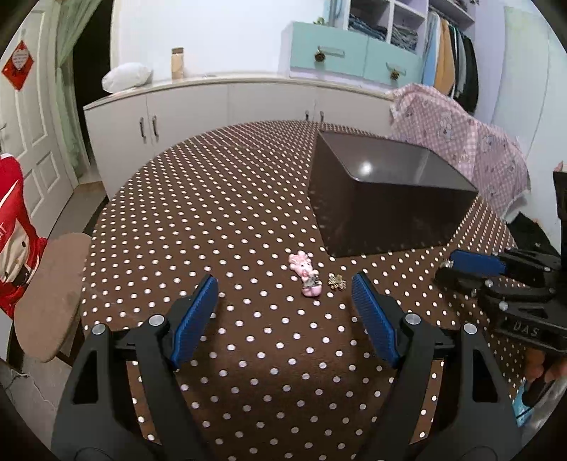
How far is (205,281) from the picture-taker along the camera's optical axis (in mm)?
102

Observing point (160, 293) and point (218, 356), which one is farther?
point (160, 293)

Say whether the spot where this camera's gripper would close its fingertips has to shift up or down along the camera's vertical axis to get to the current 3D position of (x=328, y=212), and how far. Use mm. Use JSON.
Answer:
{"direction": "up", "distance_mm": 40}

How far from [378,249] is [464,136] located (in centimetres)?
79.8

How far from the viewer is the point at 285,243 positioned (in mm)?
171

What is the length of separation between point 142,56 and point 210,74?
1.725 feet

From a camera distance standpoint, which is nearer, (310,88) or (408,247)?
(408,247)

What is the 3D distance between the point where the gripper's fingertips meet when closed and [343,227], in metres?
0.05

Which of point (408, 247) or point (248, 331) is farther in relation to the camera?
point (408, 247)

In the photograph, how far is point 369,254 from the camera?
0.548ft

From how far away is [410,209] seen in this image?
139 millimetres

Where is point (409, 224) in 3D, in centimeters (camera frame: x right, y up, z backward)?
(9.7, -0.4, -15.0)

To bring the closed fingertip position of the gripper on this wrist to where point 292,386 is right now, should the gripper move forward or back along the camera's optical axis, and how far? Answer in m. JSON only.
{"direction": "back", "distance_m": 0.041}

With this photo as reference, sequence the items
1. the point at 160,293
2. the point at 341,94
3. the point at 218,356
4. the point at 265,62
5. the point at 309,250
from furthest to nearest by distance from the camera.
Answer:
the point at 265,62 → the point at 341,94 → the point at 309,250 → the point at 160,293 → the point at 218,356

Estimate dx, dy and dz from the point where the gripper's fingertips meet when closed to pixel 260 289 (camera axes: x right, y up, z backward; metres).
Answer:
(-0.016, -0.011, -0.006)

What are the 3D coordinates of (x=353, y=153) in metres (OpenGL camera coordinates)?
(0.070, 0.067, -0.207)

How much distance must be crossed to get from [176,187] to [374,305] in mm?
219

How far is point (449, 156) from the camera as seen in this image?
0.67 m

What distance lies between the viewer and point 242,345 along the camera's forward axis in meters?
0.11

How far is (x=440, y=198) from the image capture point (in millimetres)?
136

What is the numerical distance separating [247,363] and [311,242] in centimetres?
10.5

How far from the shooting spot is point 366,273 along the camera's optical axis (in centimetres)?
15.3

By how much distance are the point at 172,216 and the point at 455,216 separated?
25.9cm

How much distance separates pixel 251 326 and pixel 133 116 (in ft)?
3.48

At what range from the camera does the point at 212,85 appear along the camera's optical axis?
748 millimetres

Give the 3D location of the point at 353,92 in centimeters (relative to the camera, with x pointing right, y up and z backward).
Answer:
(30.9, 57.6, -83.8)

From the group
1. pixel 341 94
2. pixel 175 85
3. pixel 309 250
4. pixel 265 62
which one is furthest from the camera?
pixel 265 62
